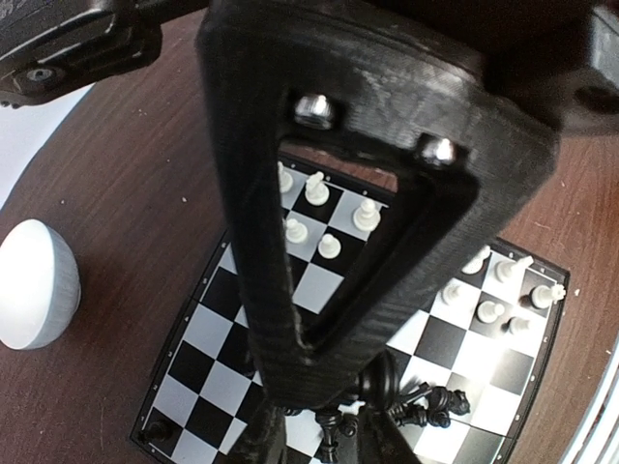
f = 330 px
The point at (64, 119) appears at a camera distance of 35 centimetres.
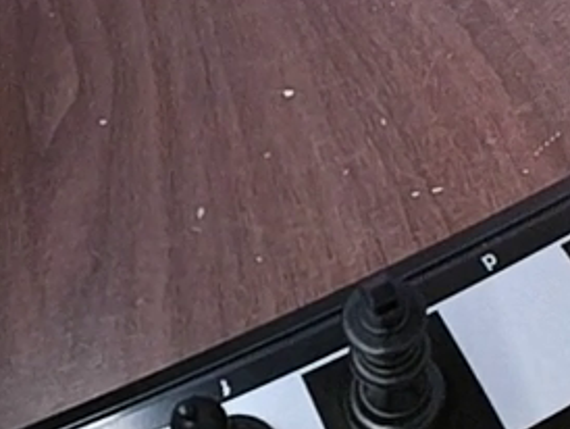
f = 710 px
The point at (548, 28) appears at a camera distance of 21 centimetres.
